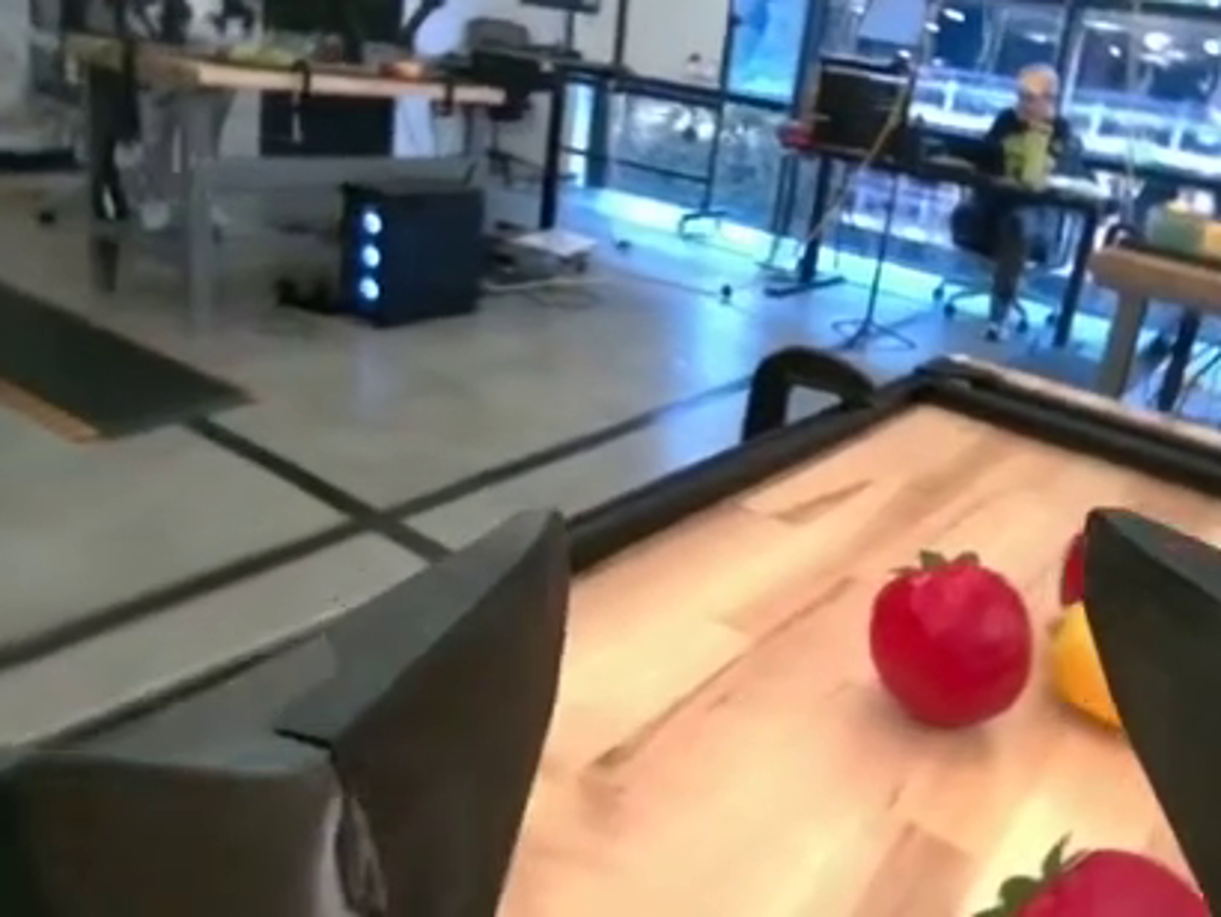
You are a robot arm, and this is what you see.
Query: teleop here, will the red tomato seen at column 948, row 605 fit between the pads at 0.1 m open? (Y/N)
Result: Y.
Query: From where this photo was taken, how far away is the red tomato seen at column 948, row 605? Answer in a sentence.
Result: Seen from the camera, the red tomato seen at column 948, row 605 lies at a depth of 0.381 m.
